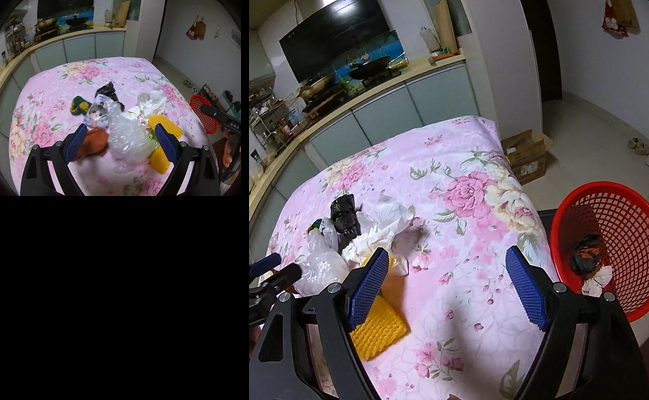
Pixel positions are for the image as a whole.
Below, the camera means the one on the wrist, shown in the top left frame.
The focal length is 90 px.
So how far is the kitchen counter at (78, 31) from the flowered table at (50, 84)?
1. 63.3 inches
2. 124.2 inches
3. 32.3 inches
3.
So how far is pixel (179, 56) from pixel (159, 54)?
1. 23.9 inches
2. 41.5 inches
1.
So how far is pixel (85, 61) from pixel (168, 97)?
1. 14.6 inches
2. 7.3 inches
1.
